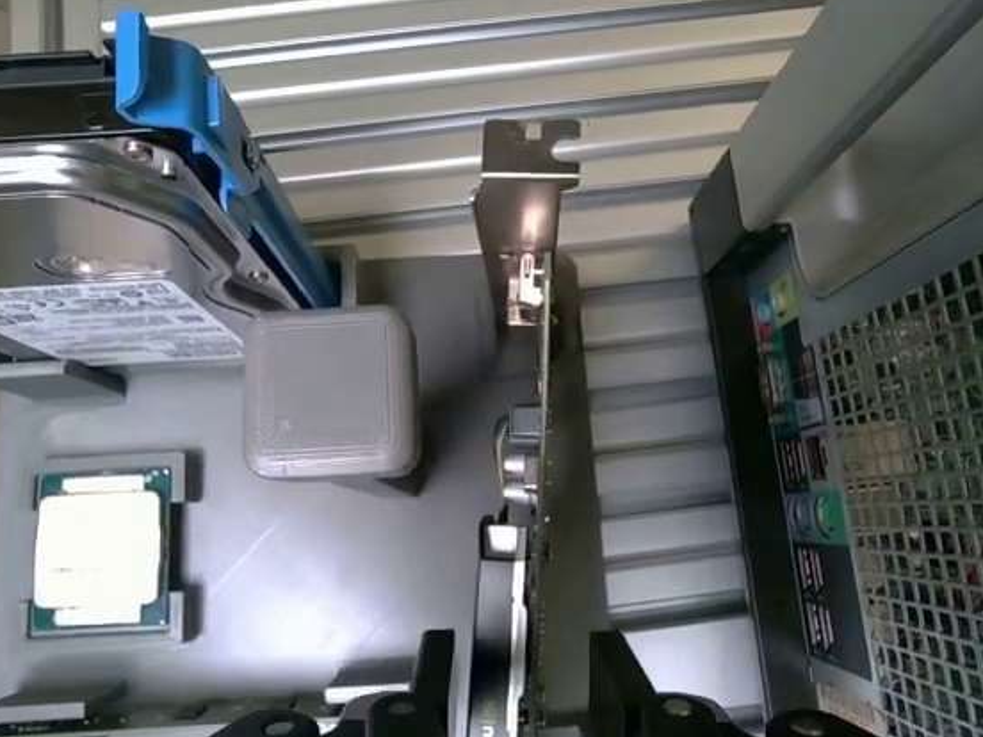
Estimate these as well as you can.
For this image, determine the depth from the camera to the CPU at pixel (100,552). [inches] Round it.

9 in

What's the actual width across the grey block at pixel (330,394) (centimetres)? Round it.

3 cm

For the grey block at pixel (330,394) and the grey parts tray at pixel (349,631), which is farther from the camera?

The grey parts tray

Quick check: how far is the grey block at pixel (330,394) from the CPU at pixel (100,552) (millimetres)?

165 mm

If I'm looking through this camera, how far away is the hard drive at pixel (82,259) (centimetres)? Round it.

15 cm

